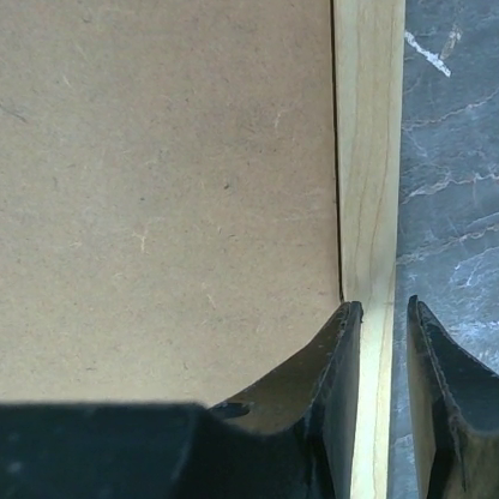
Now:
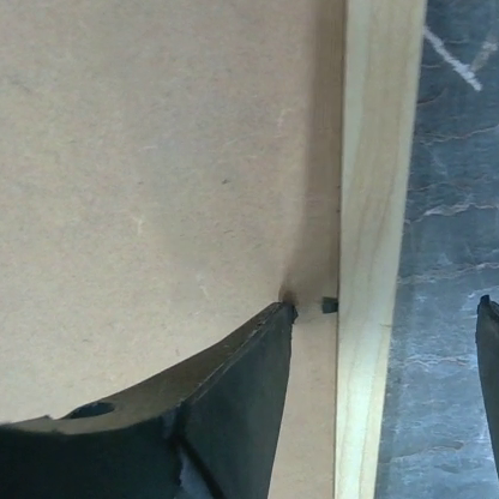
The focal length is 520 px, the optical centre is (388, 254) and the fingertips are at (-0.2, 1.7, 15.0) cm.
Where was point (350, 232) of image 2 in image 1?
[350, 219]
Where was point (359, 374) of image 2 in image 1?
[367, 355]
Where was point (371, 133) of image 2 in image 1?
[362, 122]
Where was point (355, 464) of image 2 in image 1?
[367, 448]
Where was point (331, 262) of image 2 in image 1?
[331, 252]
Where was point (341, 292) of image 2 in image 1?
[343, 279]
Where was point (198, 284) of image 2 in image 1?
[204, 293]
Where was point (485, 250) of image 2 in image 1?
[466, 222]
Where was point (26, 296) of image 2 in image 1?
[25, 332]
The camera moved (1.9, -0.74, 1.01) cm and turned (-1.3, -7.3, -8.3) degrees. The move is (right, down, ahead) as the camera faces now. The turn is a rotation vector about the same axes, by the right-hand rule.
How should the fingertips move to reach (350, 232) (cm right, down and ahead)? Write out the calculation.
In image 1: (350, 219)
Lens distortion: small
With the camera's turn undone = (350, 219) rotated by (1.3, 7.3, 8.3) degrees = (422, 207)
Disparity in x = 422 - 350 = 72 px
Pixels from centre = 422 - 388 = 34 px
Depth = (focal length × move right - pixels from centre × move ahead) / disparity = (520 × 1.9 - 34 × 1.01) / 72 = (988 - 34.34) / 72 = 953.66 / 72 = 13.2 cm
Right of the camera = (x - centre x) × depth / focal length = (350 - 388) × 13.2 / 520 = -1.0 cm
Down from the camera = (y - centre y) × depth / focal length = (232 - 254) × 13.2 / 520 = -0.6 cm
From the fingertips = (right, down, depth) - fingertips = (-1.0, -0.6, 13.2) - (-0.2, 1.7, 15.0) = (-0.8, -2.3, -1.8) cm
Between the fingers? no
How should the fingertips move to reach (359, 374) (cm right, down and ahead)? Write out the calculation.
In image 1: (367, 355)
Lens distortion: small
With the camera's turn undone = (367, 355) rotated by (1.3, 7.3, 8.3) degrees = (420, 344)
Disparity in x = 420 - 359 = 61 px
Pixels from centre = 420 - 388 = 32 px
Depth = (focal length × move right - pixels from centre × move ahead) / disparity = (520 × 1.9 - 32 × 1.01) / 61 = (988 - 32.32) / 61 = 955.68 / 61 = 15.7 cm
Right of the camera = (x - centre x) × depth / focal length = (359 - 388) × 15.7 / 520 = -0.9 cm
Down from the camera = (y - centre y) × depth / focal length = (374 - 254) × 15.7 / 520 = 3.6 cm
From the fingertips = (right, down, depth) - fingertips = (-0.9, 3.6, 15.7) - (-0.2, 1.7, 15.0) = (-0.7, 1.9, 0.7) cm
Between the fingers? no
